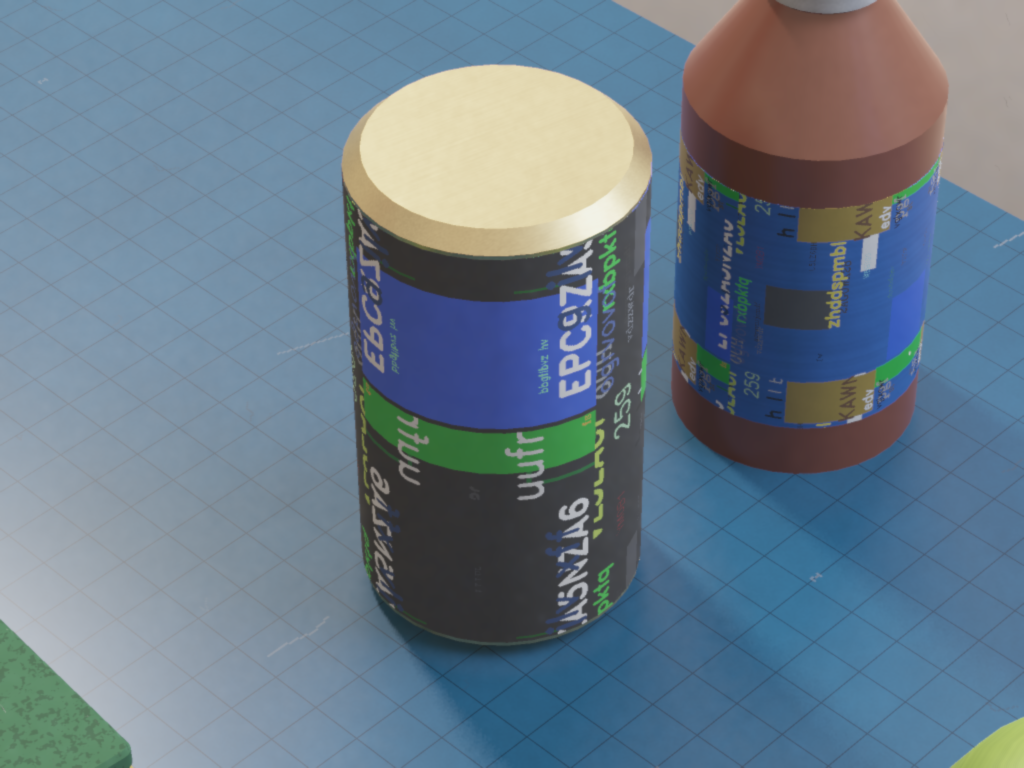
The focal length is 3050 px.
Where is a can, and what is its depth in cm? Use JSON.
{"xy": [498, 349], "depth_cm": 63.9}
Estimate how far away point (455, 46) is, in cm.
88.5
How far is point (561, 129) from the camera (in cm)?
64.9
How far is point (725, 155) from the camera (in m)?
0.694
